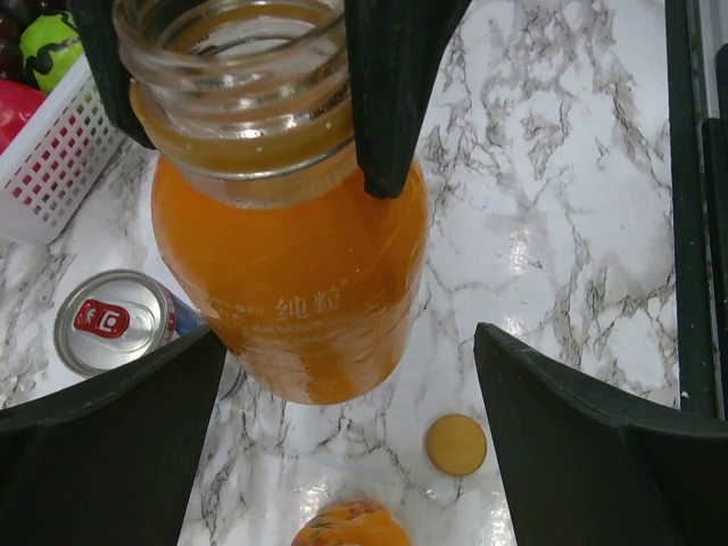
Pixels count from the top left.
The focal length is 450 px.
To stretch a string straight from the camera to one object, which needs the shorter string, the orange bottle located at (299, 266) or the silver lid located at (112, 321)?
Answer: the orange bottle
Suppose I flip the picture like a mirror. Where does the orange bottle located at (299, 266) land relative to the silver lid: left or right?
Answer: left
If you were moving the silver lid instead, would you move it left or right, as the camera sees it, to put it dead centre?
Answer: right
